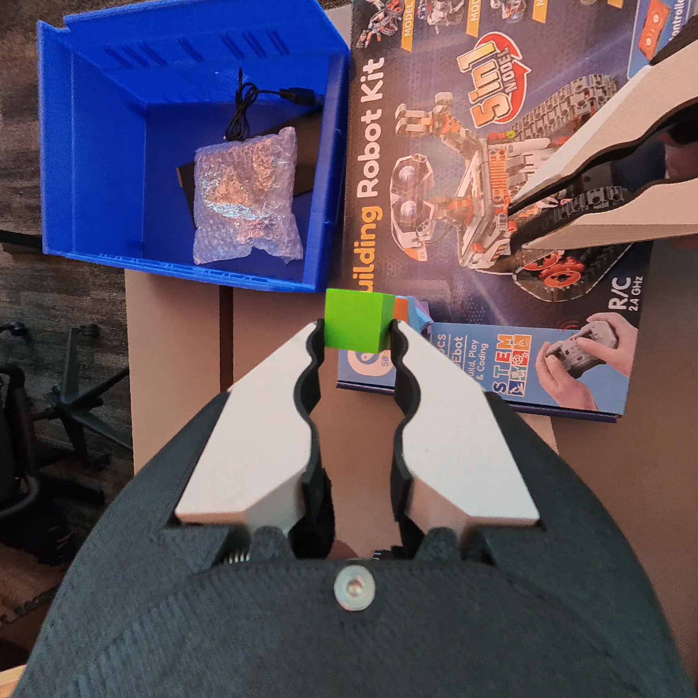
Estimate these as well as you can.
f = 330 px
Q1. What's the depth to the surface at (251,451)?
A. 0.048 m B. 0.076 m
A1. B

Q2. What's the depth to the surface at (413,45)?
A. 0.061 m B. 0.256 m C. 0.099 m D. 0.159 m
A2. B

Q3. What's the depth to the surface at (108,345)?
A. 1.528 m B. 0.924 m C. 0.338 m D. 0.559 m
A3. A

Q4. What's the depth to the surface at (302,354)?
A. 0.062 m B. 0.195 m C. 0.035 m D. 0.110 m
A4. D

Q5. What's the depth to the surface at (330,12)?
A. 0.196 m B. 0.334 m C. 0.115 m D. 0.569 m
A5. B

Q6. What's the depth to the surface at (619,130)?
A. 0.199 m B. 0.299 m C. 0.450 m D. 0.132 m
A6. D

